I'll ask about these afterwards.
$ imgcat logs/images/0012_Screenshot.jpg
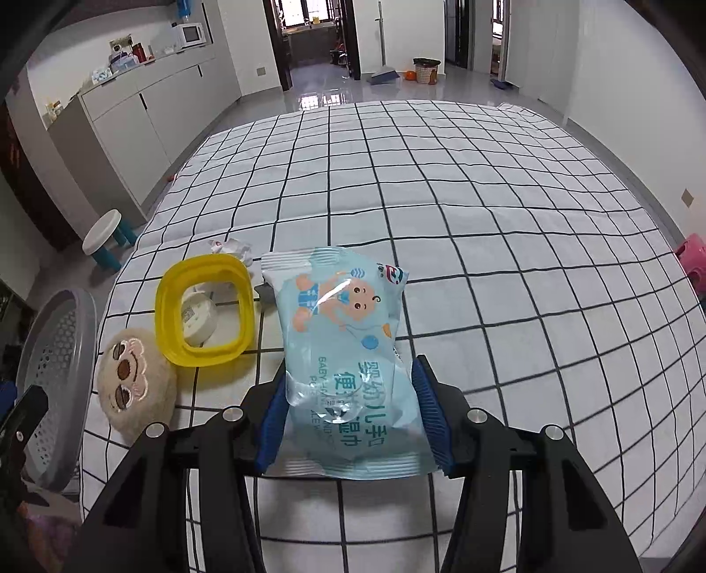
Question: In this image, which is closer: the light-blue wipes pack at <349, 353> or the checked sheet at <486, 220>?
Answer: The light-blue wipes pack.

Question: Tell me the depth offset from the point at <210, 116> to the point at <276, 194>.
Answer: -136.4 centimeters.

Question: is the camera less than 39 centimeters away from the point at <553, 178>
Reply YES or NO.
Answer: YES.

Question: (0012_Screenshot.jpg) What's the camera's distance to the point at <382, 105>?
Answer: 38.2 centimeters.

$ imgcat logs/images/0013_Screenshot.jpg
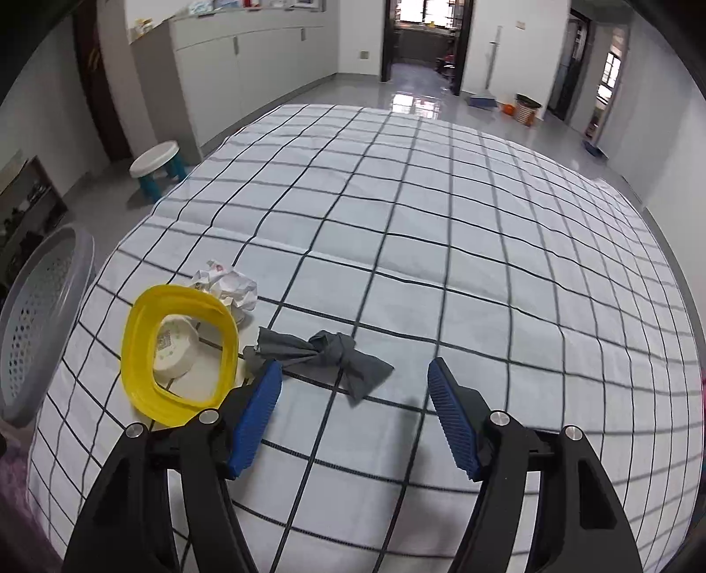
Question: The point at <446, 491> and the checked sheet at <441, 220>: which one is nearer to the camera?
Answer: The point at <446, 491>.

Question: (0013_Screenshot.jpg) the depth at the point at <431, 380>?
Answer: 11.0 centimeters.

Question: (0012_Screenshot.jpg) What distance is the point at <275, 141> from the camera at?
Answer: 33.3 centimeters.

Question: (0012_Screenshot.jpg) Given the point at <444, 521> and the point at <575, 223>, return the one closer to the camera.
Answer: The point at <444, 521>.

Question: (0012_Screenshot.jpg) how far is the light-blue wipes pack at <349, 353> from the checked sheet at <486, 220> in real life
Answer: 17.8 centimeters.

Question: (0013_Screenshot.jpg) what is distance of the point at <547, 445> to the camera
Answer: 6.2 centimeters.

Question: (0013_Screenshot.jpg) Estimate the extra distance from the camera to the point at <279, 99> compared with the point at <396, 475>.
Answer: 138.4 centimeters.

